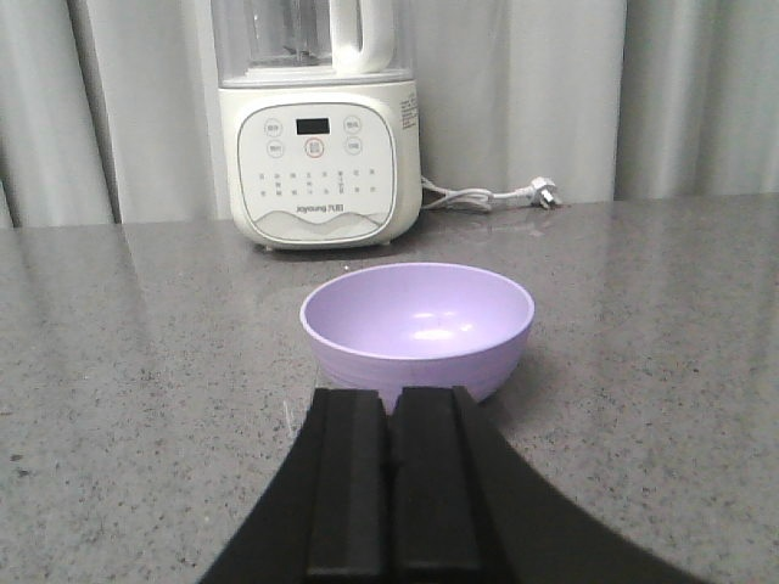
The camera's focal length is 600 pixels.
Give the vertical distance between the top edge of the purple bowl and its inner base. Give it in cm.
~4.4 cm
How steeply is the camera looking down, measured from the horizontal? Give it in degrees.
~22 degrees
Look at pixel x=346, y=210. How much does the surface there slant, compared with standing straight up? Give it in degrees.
~3 degrees
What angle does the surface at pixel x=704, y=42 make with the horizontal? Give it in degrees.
~89 degrees
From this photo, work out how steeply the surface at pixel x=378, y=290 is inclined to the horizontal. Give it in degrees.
~58 degrees
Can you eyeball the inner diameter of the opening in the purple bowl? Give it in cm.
~12.9 cm
